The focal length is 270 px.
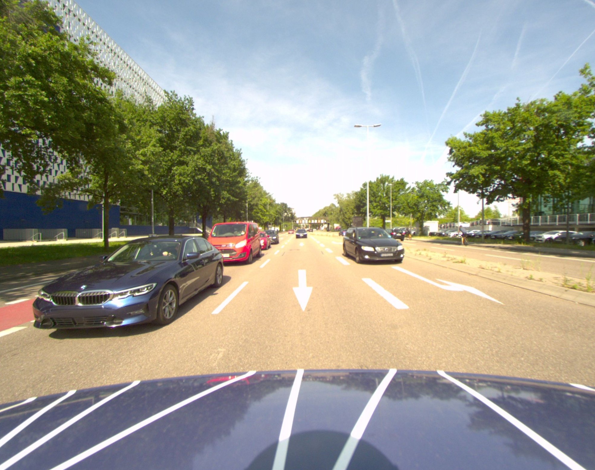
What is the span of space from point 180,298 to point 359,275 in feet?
19.8

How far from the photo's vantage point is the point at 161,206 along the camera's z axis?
87.6 ft

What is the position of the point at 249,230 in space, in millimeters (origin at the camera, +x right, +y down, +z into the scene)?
(-2240, -191, 12882)

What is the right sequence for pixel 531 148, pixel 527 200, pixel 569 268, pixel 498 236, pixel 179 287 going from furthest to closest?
pixel 498 236, pixel 527 200, pixel 531 148, pixel 569 268, pixel 179 287

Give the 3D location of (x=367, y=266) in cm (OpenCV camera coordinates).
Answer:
(290, 129, 1126)

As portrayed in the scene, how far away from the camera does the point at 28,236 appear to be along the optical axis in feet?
92.9

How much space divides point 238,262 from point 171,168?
19851 mm

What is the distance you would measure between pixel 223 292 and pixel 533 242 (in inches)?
1040

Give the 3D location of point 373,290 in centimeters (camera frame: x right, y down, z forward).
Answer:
(196, 143, 705)

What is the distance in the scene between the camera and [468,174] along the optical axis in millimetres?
21506

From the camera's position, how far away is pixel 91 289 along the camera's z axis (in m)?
4.01

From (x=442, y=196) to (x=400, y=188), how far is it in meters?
19.8

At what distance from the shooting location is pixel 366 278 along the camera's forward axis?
8.53 metres

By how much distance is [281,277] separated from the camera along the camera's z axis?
9308 mm

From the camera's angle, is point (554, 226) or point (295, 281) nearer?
point (295, 281)

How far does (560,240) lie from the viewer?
878 inches

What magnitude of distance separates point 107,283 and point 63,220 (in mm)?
37409

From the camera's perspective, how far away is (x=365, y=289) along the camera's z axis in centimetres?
713

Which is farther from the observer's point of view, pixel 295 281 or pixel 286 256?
pixel 286 256

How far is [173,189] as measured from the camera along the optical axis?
2623 cm

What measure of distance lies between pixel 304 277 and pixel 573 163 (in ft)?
85.9

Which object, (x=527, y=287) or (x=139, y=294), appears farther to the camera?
(x=527, y=287)

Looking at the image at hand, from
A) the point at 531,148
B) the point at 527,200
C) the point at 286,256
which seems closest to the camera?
the point at 286,256
